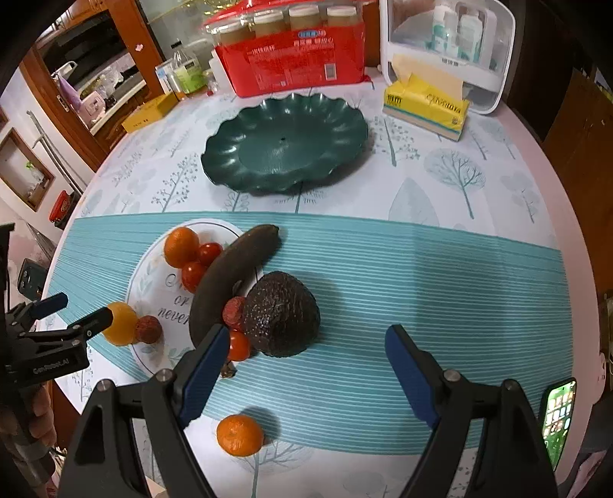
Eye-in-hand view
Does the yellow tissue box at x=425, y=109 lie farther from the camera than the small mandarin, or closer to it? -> farther
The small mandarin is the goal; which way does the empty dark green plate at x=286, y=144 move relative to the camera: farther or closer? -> closer
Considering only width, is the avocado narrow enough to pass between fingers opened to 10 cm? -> yes
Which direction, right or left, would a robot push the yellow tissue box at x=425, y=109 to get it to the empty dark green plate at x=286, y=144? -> left
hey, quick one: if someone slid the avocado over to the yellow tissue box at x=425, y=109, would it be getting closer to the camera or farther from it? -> farther
